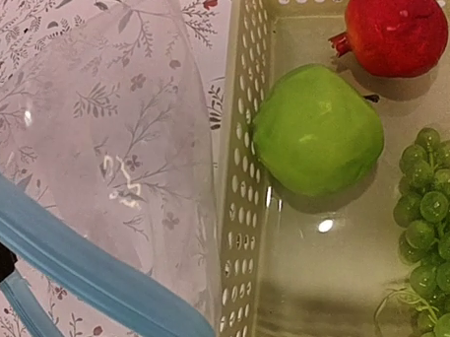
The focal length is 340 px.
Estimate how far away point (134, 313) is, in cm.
8.7
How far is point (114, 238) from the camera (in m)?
0.272
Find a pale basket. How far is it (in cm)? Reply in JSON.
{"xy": [302, 288], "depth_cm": 22.1}
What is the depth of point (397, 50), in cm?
17.6
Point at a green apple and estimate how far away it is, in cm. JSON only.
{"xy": [318, 132], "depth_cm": 16.2}
